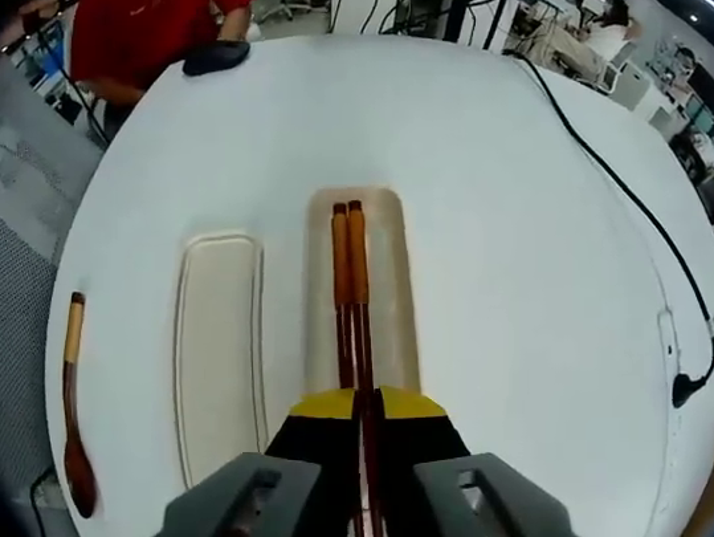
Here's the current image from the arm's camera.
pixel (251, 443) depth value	11.7 cm
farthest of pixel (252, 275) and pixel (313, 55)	pixel (313, 55)
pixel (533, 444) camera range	11.7 cm
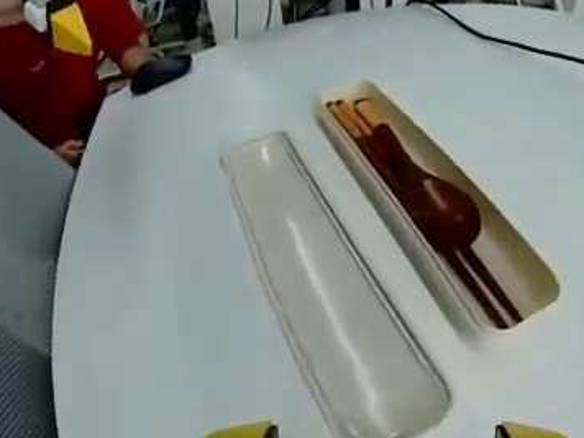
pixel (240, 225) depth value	22.8 cm
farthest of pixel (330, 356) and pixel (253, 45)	pixel (253, 45)
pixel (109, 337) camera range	19.4 cm
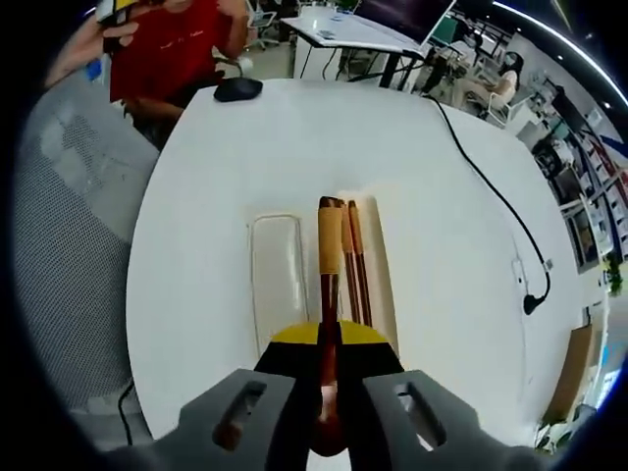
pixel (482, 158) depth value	35.2 cm
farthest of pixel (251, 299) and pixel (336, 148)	pixel (336, 148)
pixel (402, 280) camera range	21.2 cm
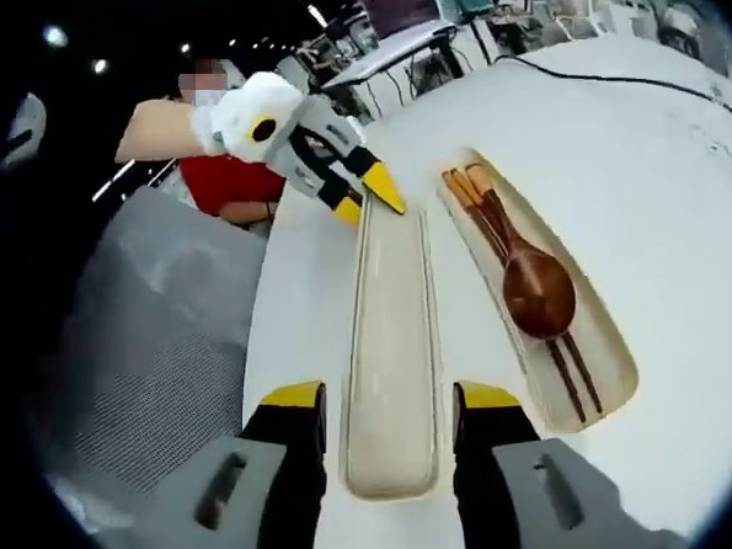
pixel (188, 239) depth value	31.3 cm
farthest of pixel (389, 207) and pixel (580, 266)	pixel (389, 207)
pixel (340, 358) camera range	19.7 cm
